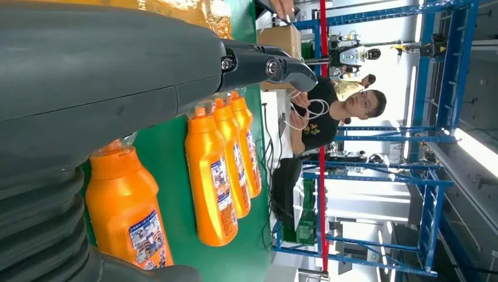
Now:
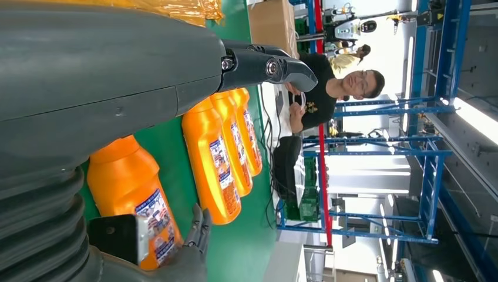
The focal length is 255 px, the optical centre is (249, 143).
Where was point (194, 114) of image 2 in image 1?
[197, 134]
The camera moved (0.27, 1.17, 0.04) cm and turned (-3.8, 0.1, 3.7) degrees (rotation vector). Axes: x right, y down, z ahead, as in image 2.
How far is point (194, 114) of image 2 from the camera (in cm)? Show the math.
Same point in image 1: (197, 134)
Lens distortion: small
Without the rotation = (197, 134) rotated by (3.8, -0.1, -3.7) degrees = (195, 120)
Parallax in y = 120 − 114 = 6 px, too small to triangulate
Depth by eye ≈ 44.6 cm
